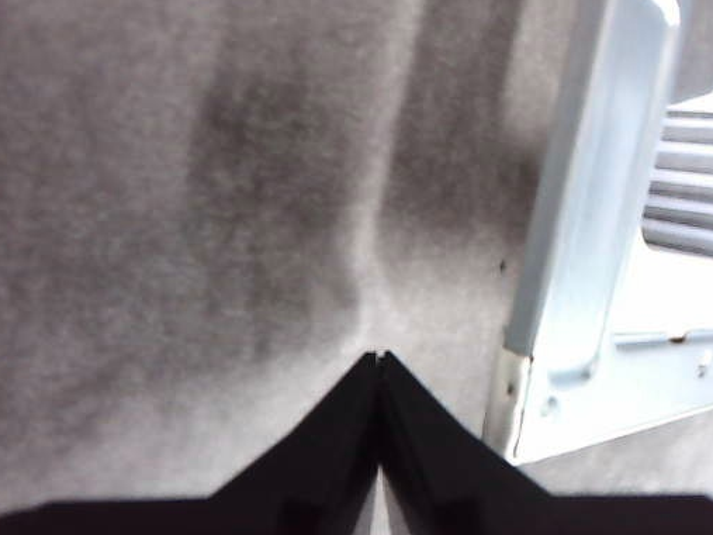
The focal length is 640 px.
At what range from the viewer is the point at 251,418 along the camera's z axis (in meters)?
0.135

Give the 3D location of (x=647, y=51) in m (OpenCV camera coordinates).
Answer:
(0.052, -0.039, 0.112)

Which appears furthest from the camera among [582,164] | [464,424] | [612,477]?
[612,477]

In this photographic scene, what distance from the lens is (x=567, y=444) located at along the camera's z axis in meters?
0.124

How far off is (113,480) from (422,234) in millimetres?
84

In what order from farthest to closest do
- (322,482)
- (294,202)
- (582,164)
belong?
1. (294,202)
2. (582,164)
3. (322,482)

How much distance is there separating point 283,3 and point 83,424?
8.1 centimetres

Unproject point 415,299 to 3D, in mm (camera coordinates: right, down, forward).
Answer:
(15, 8, 159)

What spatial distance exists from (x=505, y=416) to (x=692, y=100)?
177 millimetres

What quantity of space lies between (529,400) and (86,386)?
0.248 feet

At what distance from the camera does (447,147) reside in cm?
15.2

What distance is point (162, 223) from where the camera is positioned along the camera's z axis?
11.0 centimetres

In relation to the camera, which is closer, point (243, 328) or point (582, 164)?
point (582, 164)

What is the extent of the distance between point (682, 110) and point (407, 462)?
196 mm

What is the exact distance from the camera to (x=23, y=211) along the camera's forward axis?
96mm

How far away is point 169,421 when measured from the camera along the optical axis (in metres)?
0.122

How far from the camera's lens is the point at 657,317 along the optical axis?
148 mm

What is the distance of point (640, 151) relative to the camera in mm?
118

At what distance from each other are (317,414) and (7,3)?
0.242 ft

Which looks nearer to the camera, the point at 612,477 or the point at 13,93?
the point at 13,93

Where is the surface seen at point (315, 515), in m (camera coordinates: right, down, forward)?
(-0.004, 0.027, 0.071)

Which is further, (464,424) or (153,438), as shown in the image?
(464,424)

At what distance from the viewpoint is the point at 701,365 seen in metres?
0.167
